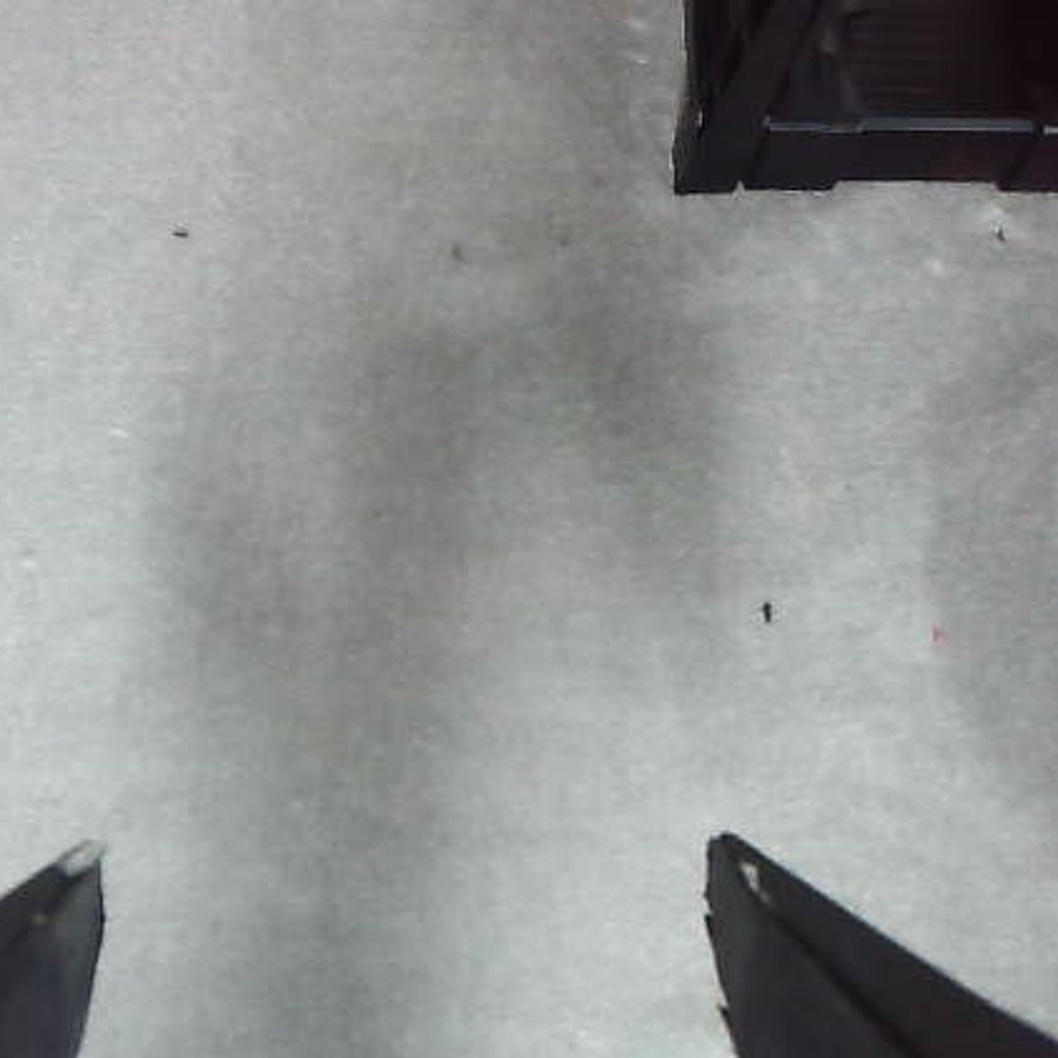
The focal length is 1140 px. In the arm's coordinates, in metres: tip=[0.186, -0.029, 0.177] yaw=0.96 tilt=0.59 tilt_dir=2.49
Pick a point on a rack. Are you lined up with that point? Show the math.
Rack: at (916, 96)
Going straight down, the gripper lands at: (400, 871)
Error right in the picture ≈ 0.140 m
Error up in the picture ≈ 0.203 m
Picture right, in the arm's axes = (cos(yaw), sin(yaw)) = (cos(0.96), sin(0.96)) = (0.574, 0.819)
Picture up, in the arm's axes = (-sin(yaw), cos(yaw)) = (-0.819, 0.574)
Move = error right · picture right + error up · picture up = 0.140 · (0.574, 0.819) + 0.203 · (-0.819, 0.574) = (-0.086, 0.231) m
Goal = tip + move = (0.186, -0.029) + (-0.086, 0.231) = (0.100, 0.202) m
Distance to move = √((-0.086)² + 0.231²) = 0.246 m
Lined up (within 0.02 m)? 0.246 ≥ 0.02, so no
